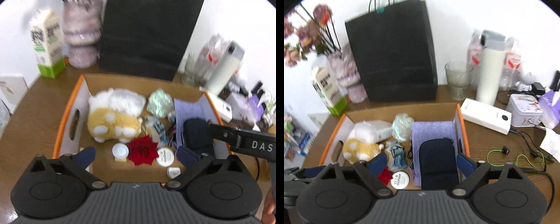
1. In this picture, how far from the camera is pixel column 167, row 83? Give it in cm.
30.8 cm
2. Guess how far the brown wooden desk located at column 34, row 120 is from the lens. Give it in cm.
24.9 cm
3. For this image, is the red fabric rose located at column 142, row 150 less than 36 cm away from the camera?
yes
